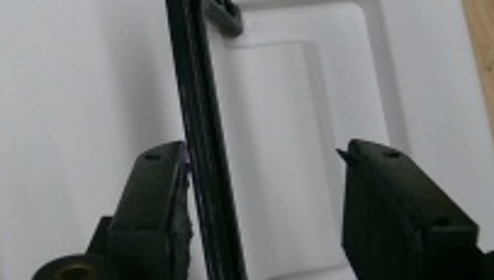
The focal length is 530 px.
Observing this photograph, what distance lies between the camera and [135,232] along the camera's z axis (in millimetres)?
72

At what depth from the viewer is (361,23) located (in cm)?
18.8

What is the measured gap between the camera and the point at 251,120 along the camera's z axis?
17.6 centimetres

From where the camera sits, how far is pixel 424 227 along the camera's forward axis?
7.3cm

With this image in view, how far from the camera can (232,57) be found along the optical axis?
0.18m

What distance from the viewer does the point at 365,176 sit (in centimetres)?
9.2

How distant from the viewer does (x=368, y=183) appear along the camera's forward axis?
91 millimetres
